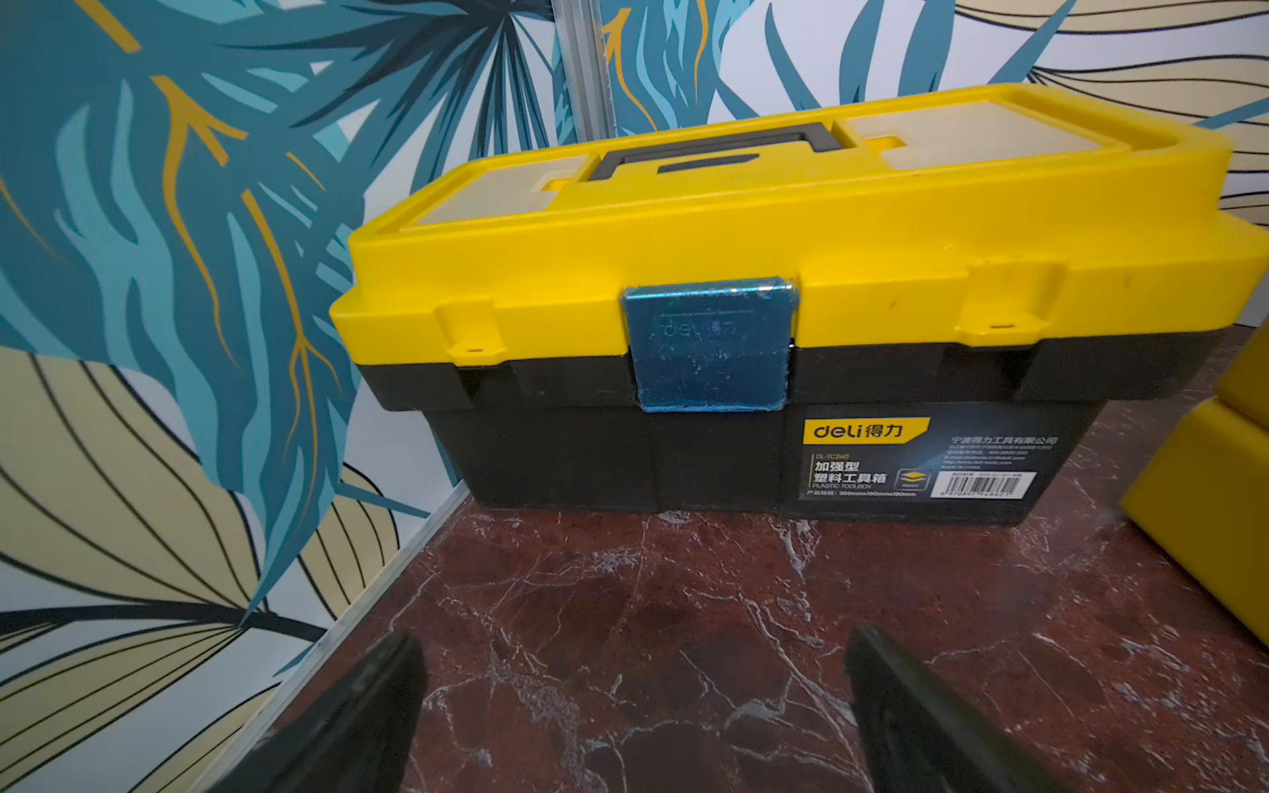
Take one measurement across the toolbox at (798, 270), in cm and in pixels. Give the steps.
True span: about 21.7 cm
Opposite edges: (777, 116), (834, 517)
Apparent span = sqrt((834 - 777)^2 + (517 - 116)^2) = 405 px
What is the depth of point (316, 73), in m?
0.25
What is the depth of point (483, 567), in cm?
27.6
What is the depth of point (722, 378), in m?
0.19
